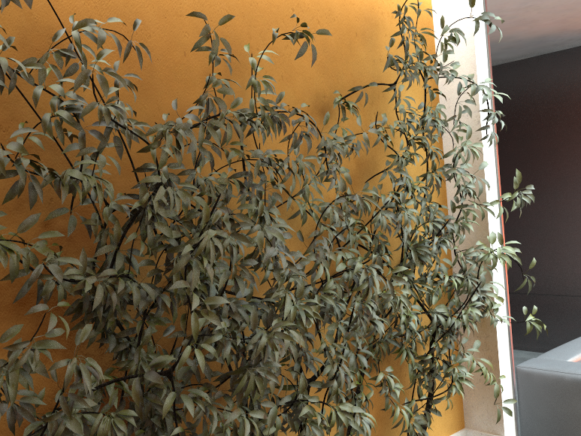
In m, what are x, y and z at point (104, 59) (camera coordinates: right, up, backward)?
(-0.66, 0.56, -2.37)

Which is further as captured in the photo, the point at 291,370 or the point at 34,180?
the point at 291,370

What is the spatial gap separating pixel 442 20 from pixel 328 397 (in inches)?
74.8

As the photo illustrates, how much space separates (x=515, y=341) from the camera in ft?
23.0

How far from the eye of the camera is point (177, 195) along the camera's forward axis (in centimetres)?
217

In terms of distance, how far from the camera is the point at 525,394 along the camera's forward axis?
3.95 metres

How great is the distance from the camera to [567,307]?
6.56m

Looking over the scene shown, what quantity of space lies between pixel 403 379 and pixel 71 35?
2286 millimetres

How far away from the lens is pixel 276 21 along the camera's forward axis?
2.92 m

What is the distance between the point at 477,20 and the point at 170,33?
1559 millimetres

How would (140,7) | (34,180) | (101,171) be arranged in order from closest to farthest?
(34,180), (101,171), (140,7)

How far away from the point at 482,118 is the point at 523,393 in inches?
66.1

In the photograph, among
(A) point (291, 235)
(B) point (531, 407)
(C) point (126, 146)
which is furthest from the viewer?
(B) point (531, 407)

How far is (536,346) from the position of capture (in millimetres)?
6841

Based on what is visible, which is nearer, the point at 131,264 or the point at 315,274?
the point at 131,264

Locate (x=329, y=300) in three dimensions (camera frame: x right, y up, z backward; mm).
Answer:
(142, -298, -2412)

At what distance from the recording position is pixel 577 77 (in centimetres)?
630

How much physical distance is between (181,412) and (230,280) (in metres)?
0.49

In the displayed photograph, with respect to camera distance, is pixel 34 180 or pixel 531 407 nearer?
pixel 34 180

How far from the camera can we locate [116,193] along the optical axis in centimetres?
238

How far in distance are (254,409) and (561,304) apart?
5101 mm

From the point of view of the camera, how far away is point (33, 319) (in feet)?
7.10

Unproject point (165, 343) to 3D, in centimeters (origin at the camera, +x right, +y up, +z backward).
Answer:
(-46, -47, -249)
